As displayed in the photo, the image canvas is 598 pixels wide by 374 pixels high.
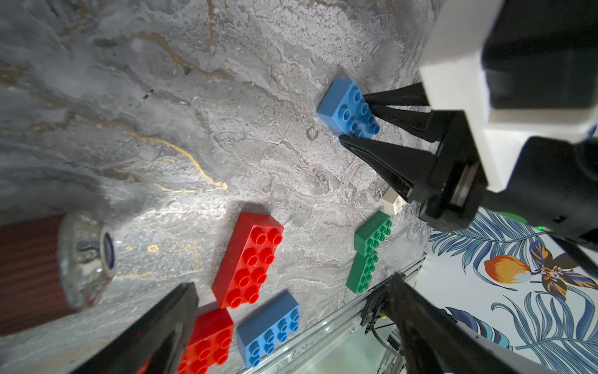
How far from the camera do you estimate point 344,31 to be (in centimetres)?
16.4

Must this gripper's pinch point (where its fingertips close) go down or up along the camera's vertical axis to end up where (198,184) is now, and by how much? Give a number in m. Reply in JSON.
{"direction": "up", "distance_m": 0.046}

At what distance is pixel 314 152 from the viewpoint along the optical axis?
0.19 metres

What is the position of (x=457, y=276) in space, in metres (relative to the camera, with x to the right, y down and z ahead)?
(0.509, 0.290, 0.651)

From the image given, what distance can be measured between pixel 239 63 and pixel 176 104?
0.04m

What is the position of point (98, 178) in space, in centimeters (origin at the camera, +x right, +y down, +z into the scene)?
(-9.2, 0.1, 9.8)

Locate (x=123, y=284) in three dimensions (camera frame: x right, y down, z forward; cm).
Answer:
(-9.9, 5.8, 12.1)

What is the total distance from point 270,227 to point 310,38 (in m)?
0.13

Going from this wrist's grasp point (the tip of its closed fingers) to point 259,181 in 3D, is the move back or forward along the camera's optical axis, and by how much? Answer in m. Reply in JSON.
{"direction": "forward", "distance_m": 0.063}

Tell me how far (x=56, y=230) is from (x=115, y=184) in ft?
0.11

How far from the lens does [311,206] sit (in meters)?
0.21

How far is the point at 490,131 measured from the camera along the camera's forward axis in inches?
3.31

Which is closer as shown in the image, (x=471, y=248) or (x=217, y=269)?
(x=217, y=269)

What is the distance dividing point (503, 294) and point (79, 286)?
0.86 metres

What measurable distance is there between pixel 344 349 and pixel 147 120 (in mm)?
520

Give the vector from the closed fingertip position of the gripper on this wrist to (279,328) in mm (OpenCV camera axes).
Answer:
(-15, 93, 117)

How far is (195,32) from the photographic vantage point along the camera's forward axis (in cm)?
10.4

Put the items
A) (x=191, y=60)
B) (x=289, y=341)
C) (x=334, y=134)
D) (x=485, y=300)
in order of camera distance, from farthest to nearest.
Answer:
(x=485, y=300) → (x=289, y=341) → (x=334, y=134) → (x=191, y=60)

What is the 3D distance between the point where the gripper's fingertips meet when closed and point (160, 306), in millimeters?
53

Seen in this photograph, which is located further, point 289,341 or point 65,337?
point 289,341

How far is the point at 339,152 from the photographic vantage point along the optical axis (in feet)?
0.69

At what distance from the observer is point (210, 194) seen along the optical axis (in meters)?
0.14

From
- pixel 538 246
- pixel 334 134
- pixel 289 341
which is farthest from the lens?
pixel 538 246

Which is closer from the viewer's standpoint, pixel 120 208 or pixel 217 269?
pixel 120 208

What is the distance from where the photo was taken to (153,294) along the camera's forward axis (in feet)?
0.44

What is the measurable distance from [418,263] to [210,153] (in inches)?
29.49

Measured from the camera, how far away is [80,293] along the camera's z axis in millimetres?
75
